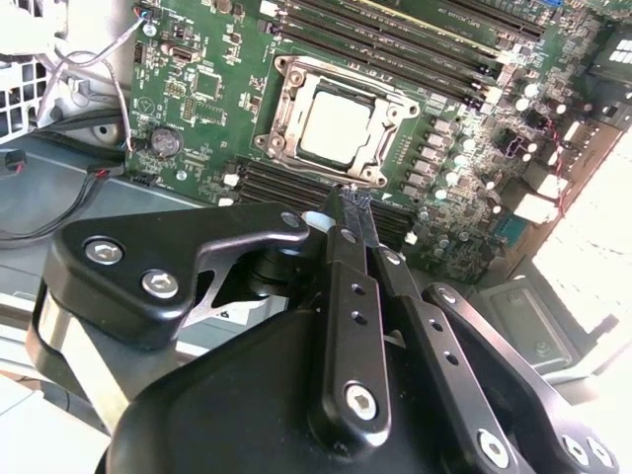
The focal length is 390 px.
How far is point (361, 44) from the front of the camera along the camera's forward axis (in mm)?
245

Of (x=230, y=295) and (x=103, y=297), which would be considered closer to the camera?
(x=103, y=297)

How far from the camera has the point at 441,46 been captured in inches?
9.55

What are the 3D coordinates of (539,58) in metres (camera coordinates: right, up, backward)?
(0.143, 0.112, -0.247)

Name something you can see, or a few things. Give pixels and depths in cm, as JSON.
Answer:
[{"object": "cpu cover", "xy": [286, 103], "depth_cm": 26.3}]

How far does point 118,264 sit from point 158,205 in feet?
0.77

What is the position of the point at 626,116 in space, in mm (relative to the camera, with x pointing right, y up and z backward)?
(188, 72, -233)

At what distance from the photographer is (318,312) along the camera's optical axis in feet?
0.30

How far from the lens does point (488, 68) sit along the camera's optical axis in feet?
0.80

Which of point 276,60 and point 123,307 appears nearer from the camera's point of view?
point 123,307

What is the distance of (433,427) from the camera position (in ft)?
0.24

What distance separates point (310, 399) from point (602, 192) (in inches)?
9.99

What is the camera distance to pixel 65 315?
72 millimetres

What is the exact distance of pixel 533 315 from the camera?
24.2 cm

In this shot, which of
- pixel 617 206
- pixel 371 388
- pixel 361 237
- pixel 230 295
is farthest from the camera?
pixel 617 206

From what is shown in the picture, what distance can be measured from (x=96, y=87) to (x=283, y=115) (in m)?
0.15

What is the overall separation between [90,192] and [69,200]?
22mm

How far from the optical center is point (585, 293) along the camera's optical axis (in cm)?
22.5
